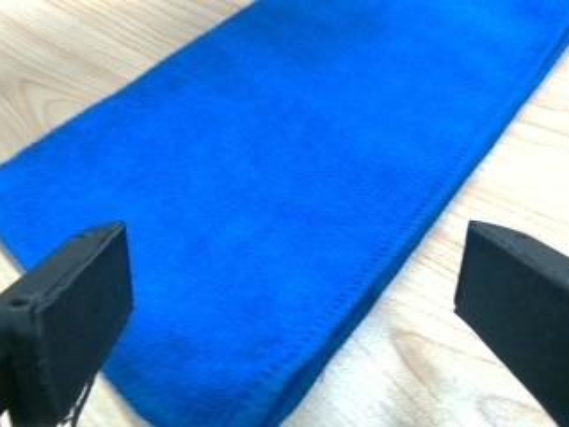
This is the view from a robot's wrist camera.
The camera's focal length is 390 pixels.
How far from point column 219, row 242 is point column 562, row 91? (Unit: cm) 17.2
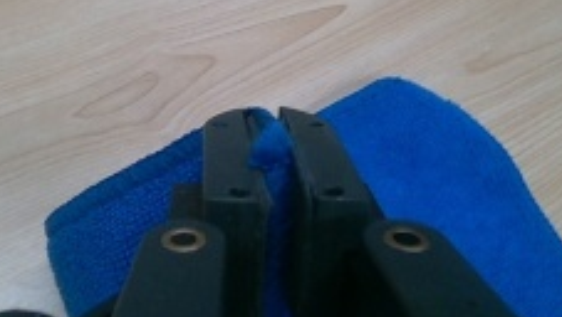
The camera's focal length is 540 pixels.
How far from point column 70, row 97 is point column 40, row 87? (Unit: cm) 1.2
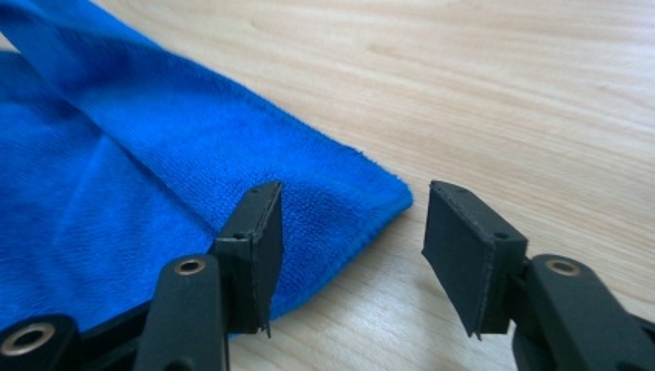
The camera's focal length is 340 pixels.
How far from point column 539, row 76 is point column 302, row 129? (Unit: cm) 12.1
